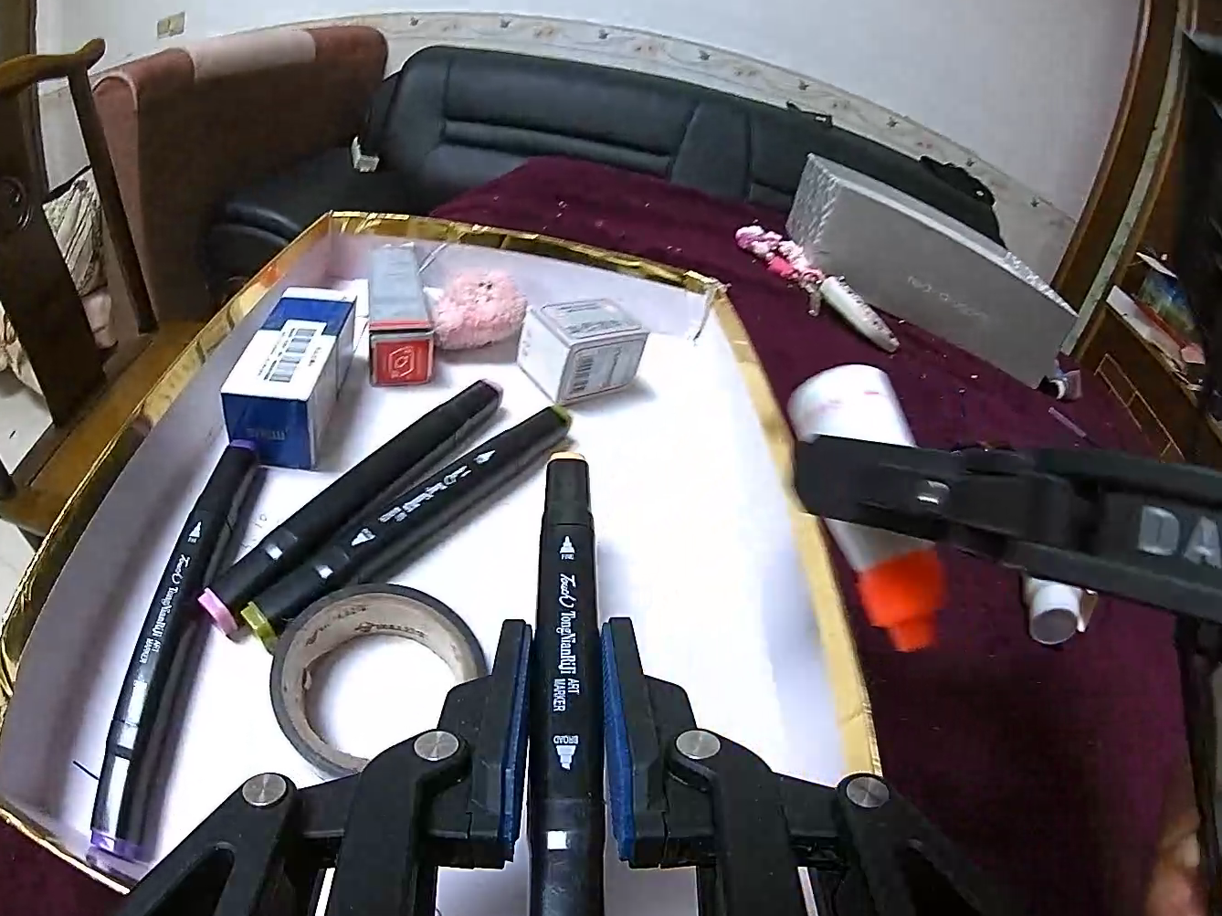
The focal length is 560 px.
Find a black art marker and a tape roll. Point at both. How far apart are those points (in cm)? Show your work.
Black art marker: at (382, 540), depth ≈ 16.3 cm
Tape roll: at (372, 610), depth ≈ 14.6 cm
Gap across the image ≈ 1.8 cm
Depth gap = 16.3 − 14.6 = 1.7 cm
Straight-line distance = √(gap across the image² + depth gap²) = √(1.8² + 1.7²) = 2.5 cm
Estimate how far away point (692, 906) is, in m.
0.117
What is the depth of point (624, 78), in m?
1.133
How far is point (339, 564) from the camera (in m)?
0.153
